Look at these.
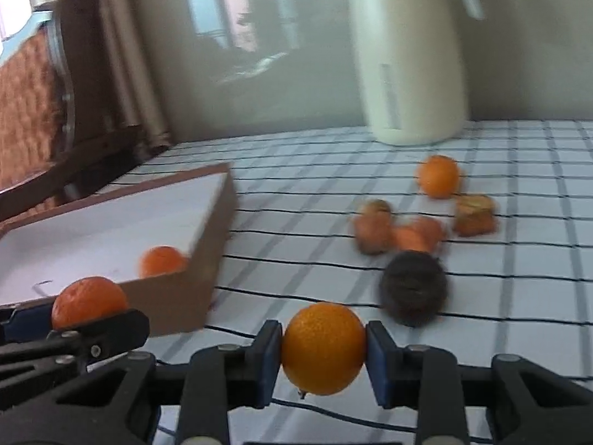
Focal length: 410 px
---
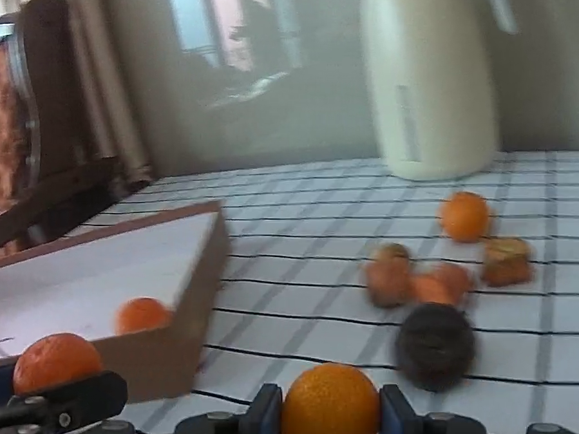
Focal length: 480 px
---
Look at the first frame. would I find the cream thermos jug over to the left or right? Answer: right
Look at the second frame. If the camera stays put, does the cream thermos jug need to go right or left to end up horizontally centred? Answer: left
